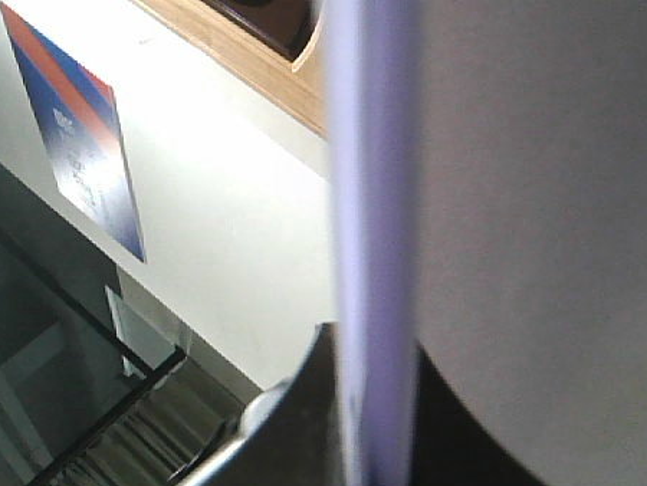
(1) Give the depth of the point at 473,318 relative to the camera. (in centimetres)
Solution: 46.8 centimetres
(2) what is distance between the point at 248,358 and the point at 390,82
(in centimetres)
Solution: 154.9 centimetres
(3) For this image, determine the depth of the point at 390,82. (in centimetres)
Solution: 7.0 centimetres
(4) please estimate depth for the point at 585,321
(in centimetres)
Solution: 46.2 centimetres
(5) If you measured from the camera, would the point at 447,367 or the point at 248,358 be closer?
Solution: the point at 447,367
